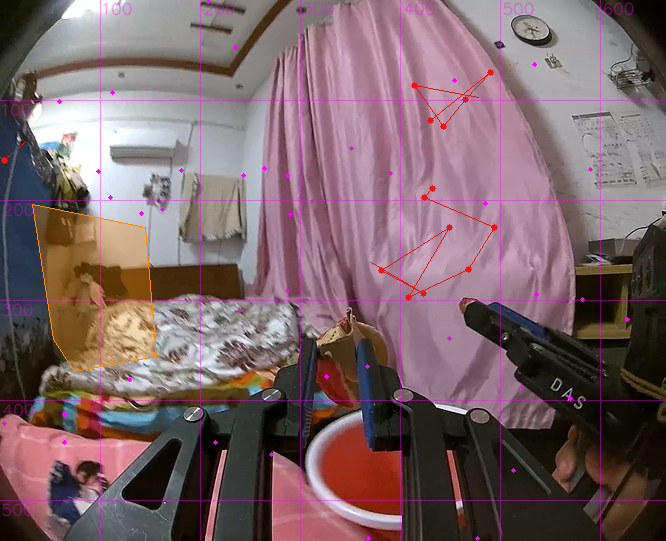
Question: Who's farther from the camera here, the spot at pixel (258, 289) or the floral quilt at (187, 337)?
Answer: the spot at pixel (258, 289)

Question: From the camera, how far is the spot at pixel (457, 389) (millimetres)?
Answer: around 544 mm

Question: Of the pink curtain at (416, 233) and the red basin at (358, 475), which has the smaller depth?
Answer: the red basin

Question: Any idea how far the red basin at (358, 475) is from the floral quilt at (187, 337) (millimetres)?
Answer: around 895 mm

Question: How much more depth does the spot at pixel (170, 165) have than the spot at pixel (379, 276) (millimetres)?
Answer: around 1265 mm

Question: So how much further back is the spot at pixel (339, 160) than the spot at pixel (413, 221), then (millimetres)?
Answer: around 557 mm

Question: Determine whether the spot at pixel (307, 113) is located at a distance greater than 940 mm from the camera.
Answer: yes

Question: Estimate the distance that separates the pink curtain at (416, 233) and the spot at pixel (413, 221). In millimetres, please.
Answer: around 55 mm

